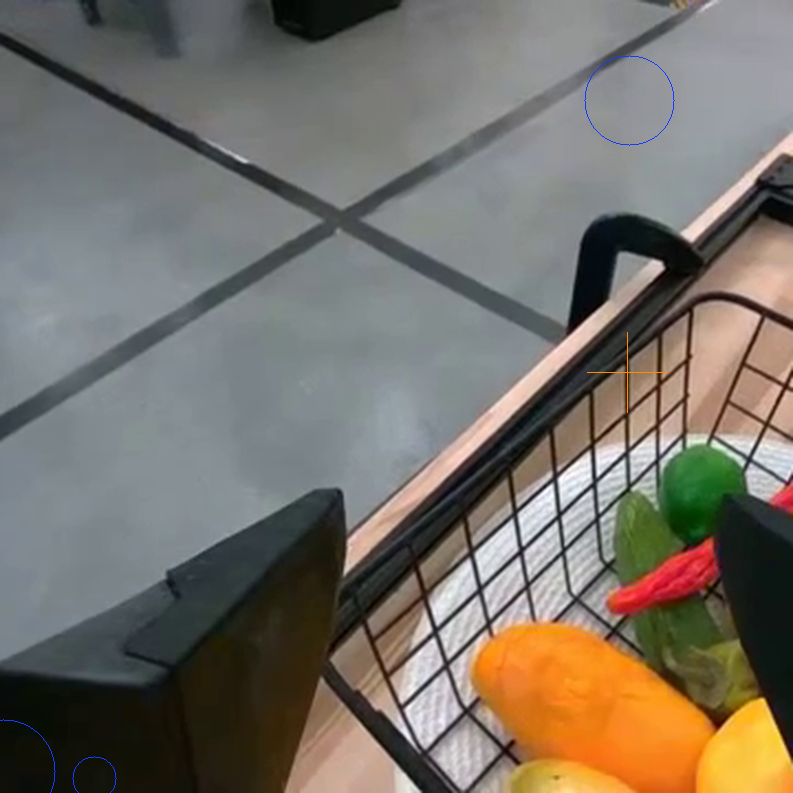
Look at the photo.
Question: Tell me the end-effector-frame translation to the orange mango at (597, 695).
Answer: right by 3.8cm, then down by 16.0cm, then forward by 14.1cm

